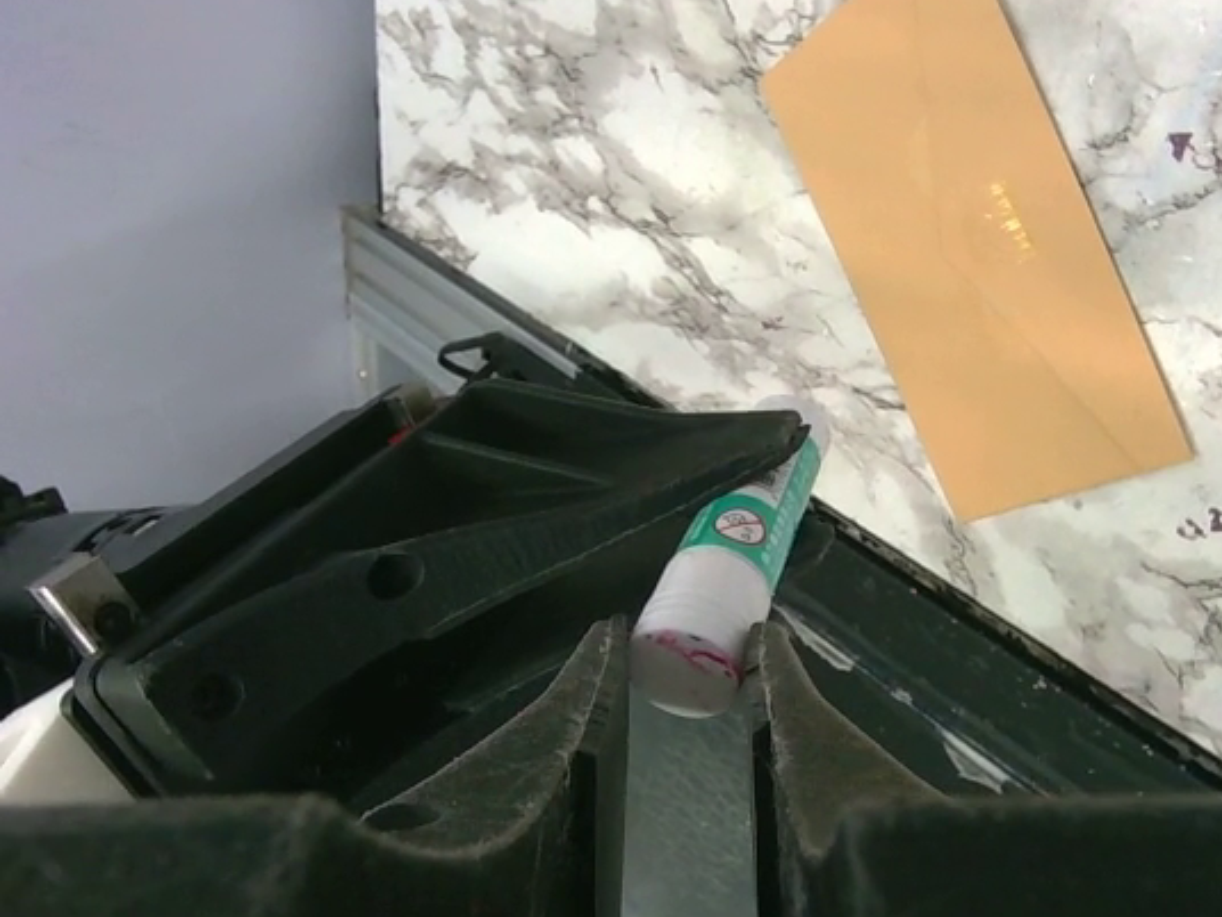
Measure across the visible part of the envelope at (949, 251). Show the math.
Real span ~ 10.5 cm
Edges: (859, 293), (1081, 192)
Apparent span = sqrt((1081 - 859)**2 + (293 - 192)**2) = 244 px
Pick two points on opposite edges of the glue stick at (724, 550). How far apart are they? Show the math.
Real span ~ 1.8 cm
Edges: (686, 535), (779, 572)
Apparent span = sqrt((779 - 686)**2 + (572 - 535)**2) = 100 px
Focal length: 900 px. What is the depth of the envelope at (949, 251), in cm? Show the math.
Distance from the camera = focal length * real span / apparent span = 900 * 10.5 / 244 = 38.7 cm
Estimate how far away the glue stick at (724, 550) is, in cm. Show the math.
Distance from the camera = focal length * real span / apparent span = 900 * 1.8 / 100 = 16.2 cm
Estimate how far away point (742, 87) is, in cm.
41.0
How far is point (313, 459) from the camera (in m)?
0.183
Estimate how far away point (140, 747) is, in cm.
14.0
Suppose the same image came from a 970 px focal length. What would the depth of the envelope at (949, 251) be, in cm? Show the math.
Distance from the camera = focal length * real span / apparent span = 970 * 10.5 / 244 = 41.7 cm
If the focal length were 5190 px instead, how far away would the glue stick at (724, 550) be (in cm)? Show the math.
Distance from the camera = focal length * real span / apparent span = 5190 * 1.8 / 100 = 93.4 cm
